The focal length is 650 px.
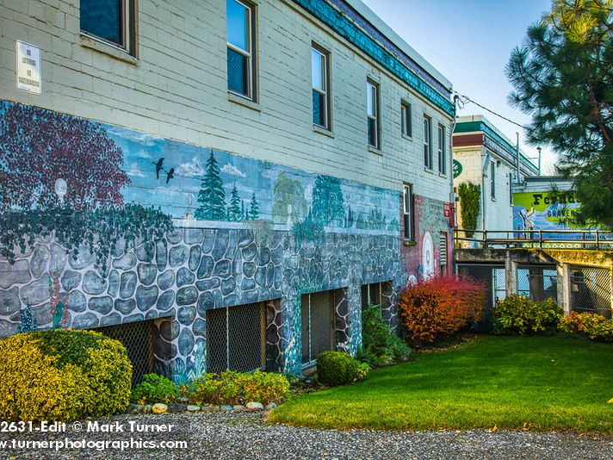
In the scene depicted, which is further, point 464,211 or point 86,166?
point 464,211

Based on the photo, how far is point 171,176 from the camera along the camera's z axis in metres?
9.34

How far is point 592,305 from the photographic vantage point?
2142 cm

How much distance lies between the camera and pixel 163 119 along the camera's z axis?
30.4 ft

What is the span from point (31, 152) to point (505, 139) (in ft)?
113

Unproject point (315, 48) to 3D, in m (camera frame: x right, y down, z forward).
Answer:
(0.20, -4.06, 14.59)

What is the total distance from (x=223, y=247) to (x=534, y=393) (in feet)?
18.4

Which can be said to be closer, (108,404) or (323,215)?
(108,404)

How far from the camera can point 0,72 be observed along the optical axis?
684 cm

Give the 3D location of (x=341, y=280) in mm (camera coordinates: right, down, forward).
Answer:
(813, 1175, 15184)

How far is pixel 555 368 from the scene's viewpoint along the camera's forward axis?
48.8ft

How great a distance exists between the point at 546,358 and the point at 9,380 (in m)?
13.7

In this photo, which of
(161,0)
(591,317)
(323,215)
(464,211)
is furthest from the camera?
(464,211)

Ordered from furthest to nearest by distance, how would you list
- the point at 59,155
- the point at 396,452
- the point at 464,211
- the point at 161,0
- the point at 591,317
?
the point at 464,211 → the point at 591,317 → the point at 161,0 → the point at 59,155 → the point at 396,452

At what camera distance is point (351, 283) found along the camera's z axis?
620 inches

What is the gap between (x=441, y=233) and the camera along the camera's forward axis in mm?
23153

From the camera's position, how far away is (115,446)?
19.8 ft

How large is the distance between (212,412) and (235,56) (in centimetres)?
627

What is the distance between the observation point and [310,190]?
1363 centimetres

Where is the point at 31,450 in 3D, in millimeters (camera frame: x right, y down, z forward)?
(-2437, 1949, 5779)

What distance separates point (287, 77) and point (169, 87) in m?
3.98

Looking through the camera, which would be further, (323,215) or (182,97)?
(323,215)

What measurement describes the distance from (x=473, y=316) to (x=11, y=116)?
18247mm
